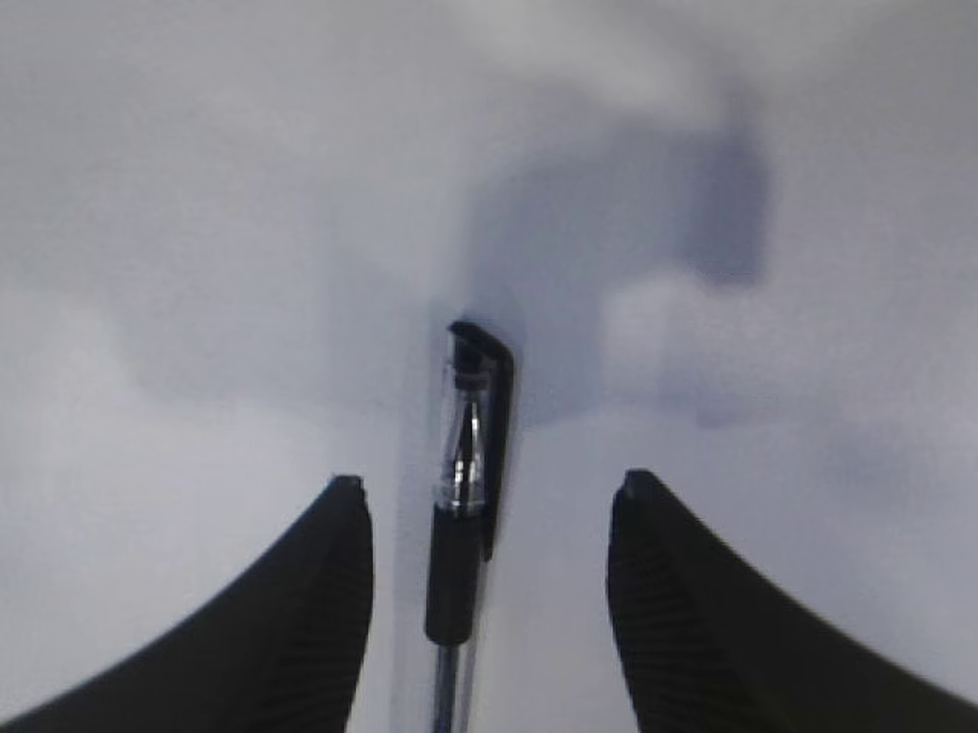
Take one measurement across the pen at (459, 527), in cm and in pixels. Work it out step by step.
True size ≈ 1.3 cm
Opposite edges: (432, 525), (495, 531)
Size in pixels = √((495 - 432)² + (531 - 525)²) = 63 px
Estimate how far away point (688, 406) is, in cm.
14.6
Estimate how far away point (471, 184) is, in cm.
13.3
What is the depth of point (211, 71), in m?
0.13
